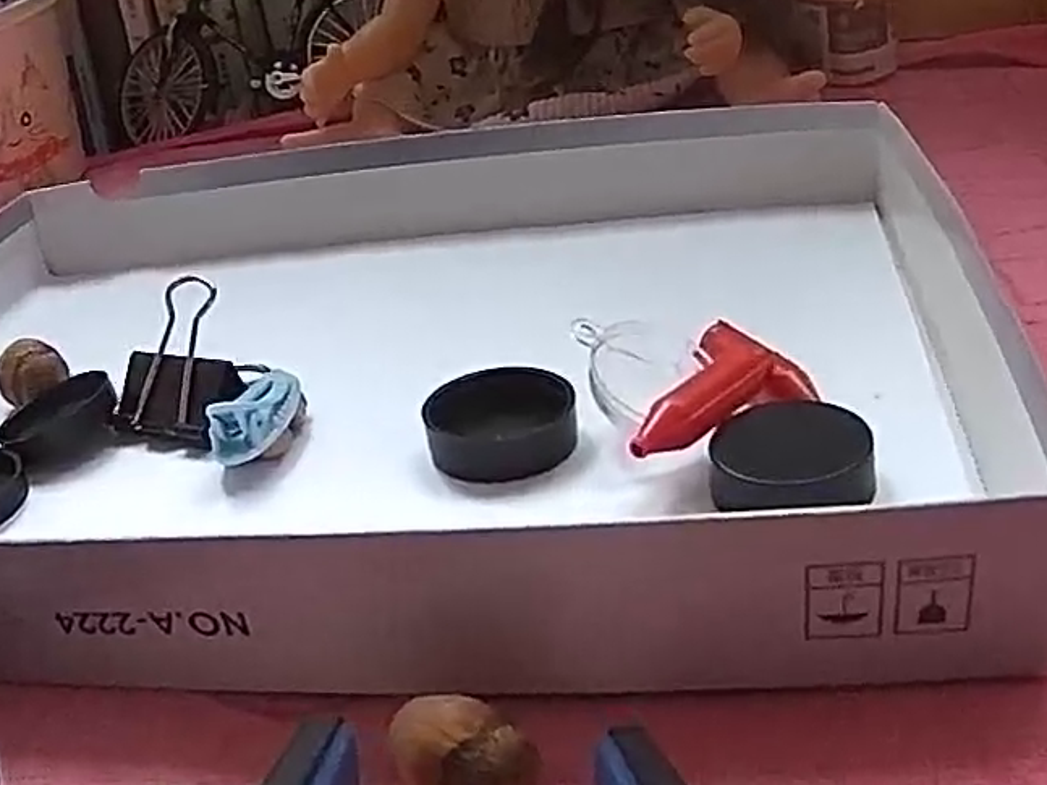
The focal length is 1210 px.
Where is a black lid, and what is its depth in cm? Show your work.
Pixel: (795, 452)
Endpoints: (709, 458), (872, 450)
Size in the image = sqrt((872 - 709)**2 + (458 - 450)**2) = 163 px
Real size ~ 3.2 cm
Distance = focal length * real size / size in the image = 1210 * 3.2 / 163 = 23.8 cm
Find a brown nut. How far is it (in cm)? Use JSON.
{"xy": [463, 758], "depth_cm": 17.1}
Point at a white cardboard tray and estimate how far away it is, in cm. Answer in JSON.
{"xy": [390, 269], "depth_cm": 37.0}
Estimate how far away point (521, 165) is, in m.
0.38
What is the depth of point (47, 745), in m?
0.20
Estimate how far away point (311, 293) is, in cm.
36.5
